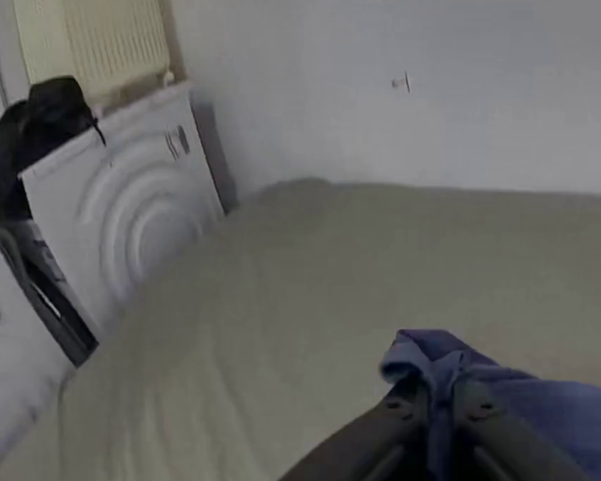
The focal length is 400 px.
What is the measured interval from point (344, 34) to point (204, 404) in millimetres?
855

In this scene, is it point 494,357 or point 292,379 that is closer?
point 494,357

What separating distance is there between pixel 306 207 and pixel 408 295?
0.441m

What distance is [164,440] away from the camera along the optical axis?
0.548 m

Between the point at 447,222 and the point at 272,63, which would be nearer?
the point at 447,222

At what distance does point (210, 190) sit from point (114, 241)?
1.257 ft

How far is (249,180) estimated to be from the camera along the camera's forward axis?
4.347 ft

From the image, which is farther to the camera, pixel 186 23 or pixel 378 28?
pixel 186 23

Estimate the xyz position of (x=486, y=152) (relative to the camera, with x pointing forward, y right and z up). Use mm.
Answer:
(900, 453, 221)

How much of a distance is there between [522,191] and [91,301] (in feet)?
3.501

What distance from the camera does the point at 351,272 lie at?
2.506 ft

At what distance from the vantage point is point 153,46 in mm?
1068

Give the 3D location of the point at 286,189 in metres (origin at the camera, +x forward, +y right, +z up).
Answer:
(1.153, -0.042, 0.143)

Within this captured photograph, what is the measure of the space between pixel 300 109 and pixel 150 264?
575mm

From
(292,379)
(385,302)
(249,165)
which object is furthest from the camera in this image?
(249,165)

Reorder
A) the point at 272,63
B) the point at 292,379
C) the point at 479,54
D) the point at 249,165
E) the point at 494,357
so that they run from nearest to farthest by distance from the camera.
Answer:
the point at 494,357 < the point at 292,379 < the point at 479,54 < the point at 272,63 < the point at 249,165

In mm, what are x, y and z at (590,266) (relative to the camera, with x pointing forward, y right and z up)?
(582, 508, -55)

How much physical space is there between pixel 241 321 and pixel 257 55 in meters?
0.733

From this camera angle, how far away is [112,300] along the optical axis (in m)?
0.927

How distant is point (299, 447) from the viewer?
487 mm

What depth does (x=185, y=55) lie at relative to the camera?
3.873 feet

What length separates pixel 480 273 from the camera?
0.660 m

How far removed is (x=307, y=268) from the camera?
80.6 cm
